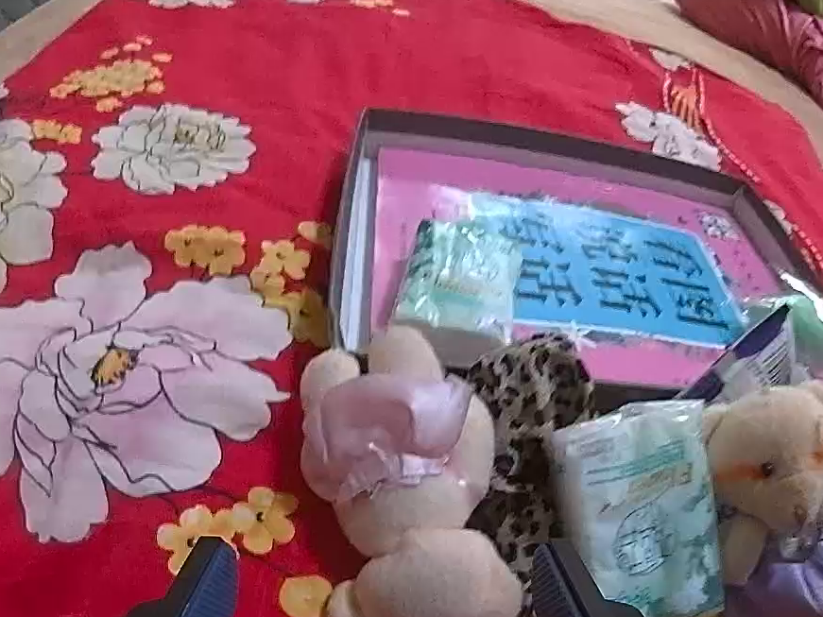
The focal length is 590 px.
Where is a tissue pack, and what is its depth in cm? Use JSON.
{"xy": [455, 282], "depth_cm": 24.8}
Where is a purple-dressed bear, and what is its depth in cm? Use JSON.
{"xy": [778, 494], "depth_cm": 16.6}
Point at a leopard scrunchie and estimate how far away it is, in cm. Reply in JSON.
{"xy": [527, 410], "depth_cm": 19.9}
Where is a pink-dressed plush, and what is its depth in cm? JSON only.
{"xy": [400, 476], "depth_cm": 18.2}
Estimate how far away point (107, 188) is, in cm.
29.8
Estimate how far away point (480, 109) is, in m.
0.425
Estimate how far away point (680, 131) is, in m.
0.464
